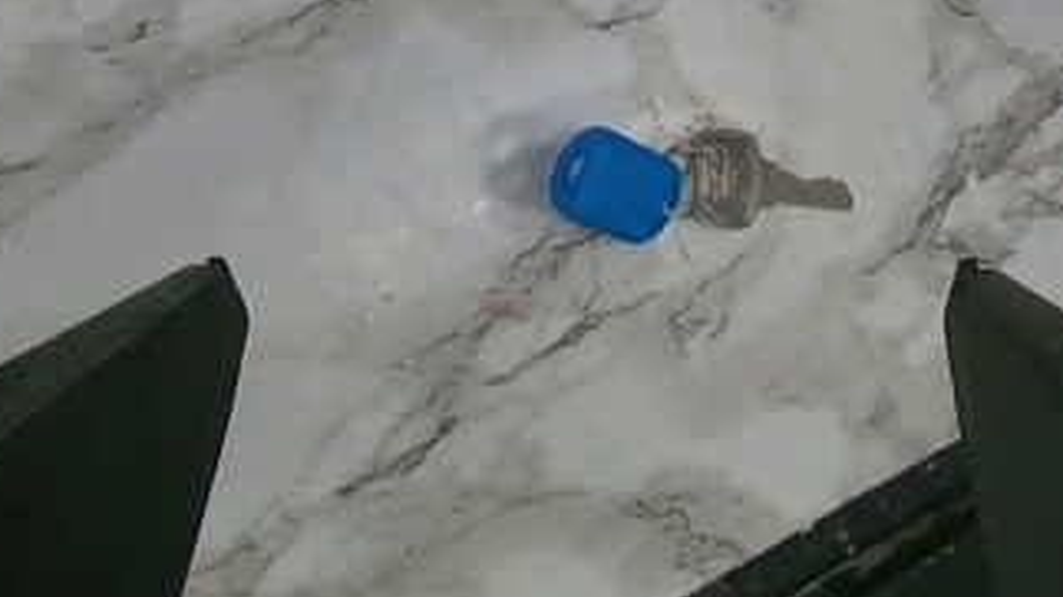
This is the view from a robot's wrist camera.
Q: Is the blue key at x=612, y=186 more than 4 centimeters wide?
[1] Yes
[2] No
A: 2
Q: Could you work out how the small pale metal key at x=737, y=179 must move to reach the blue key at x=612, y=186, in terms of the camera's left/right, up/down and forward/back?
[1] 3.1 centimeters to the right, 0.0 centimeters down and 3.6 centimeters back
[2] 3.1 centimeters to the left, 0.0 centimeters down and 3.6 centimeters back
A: 2
